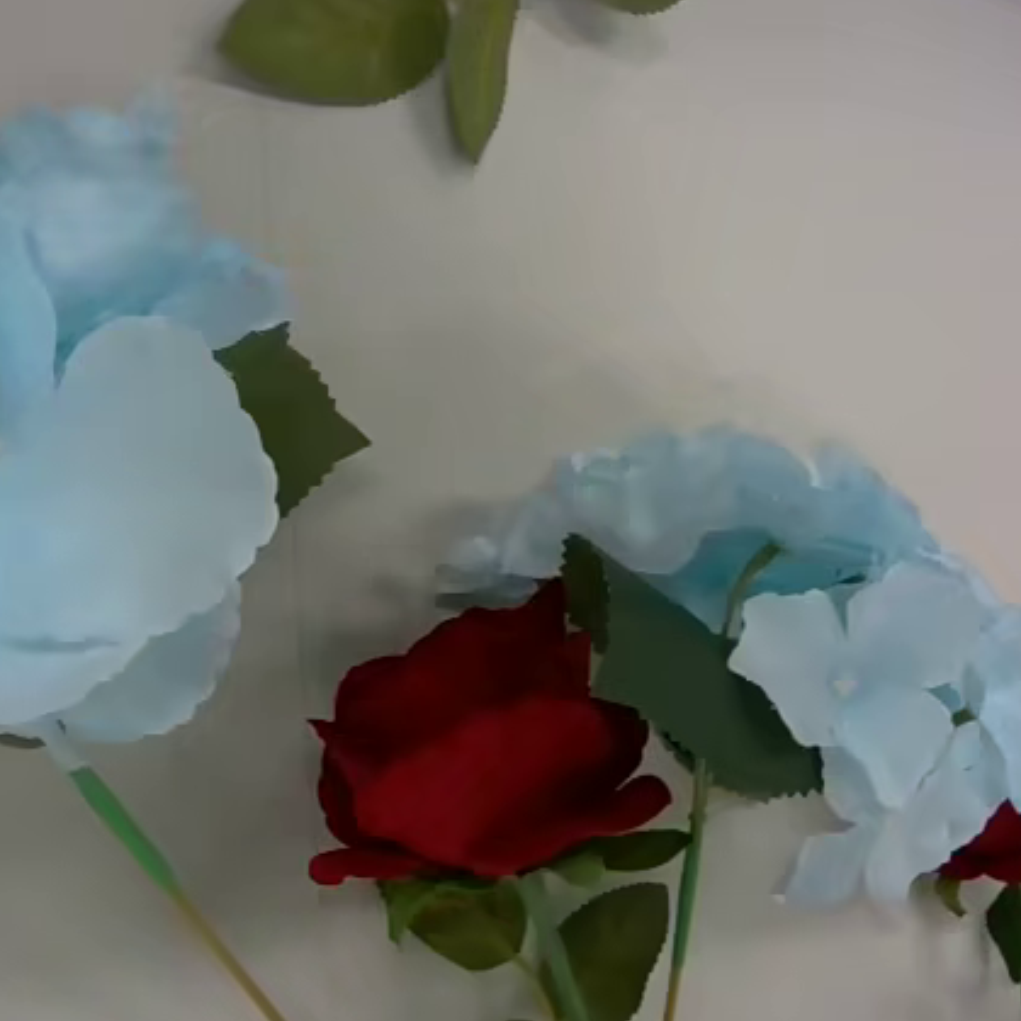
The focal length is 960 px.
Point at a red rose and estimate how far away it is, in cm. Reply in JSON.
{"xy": [482, 754], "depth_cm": 20.9}
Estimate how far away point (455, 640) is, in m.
0.227
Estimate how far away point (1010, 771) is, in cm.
23.9
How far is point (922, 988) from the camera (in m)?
0.362
